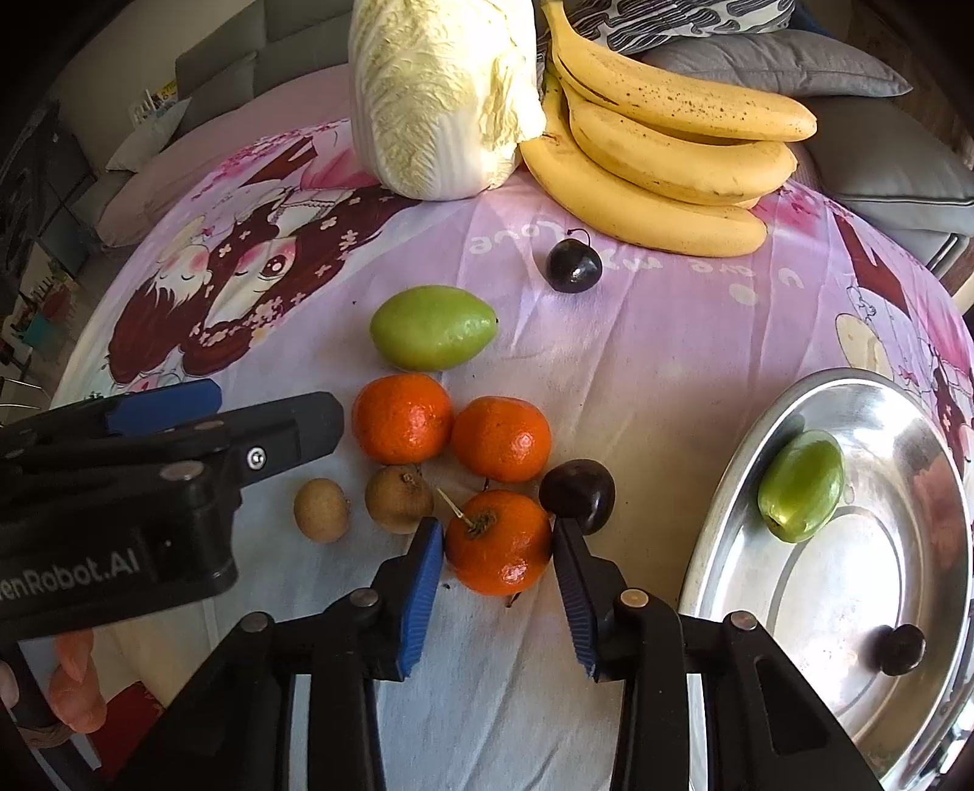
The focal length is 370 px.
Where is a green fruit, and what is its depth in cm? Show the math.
Pixel: (427, 328)
Opposite edges: (370, 328), (497, 328)
Apparent size = 497 − 370 = 127 px
True size ≈ 5.4 cm
Depth = focal length × true size ÷ apparent size = 370 × 5.4 ÷ 127 = 15.7 cm
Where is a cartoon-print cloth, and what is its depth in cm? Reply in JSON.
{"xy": [259, 286], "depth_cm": 21.1}
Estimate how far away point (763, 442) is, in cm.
11.2
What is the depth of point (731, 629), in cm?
6.1
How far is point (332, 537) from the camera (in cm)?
13.5
